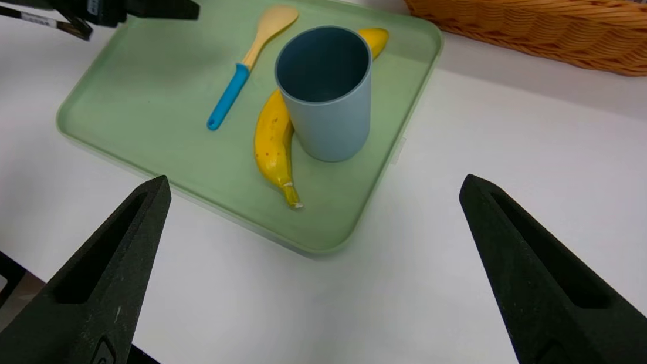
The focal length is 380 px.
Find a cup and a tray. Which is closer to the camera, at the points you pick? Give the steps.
Cup: at (323, 64), depth ≈ 31.9 cm
Tray: at (138, 105), depth ≈ 44.1 cm
Depths: 31.9 < 44.1
Closer: cup
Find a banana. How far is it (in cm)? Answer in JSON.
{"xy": [274, 130], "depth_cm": 34.9}
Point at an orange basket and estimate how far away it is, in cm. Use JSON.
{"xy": [589, 31], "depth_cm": 29.8}
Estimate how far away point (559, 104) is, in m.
0.338
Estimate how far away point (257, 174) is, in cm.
37.5
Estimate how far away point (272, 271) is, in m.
0.340
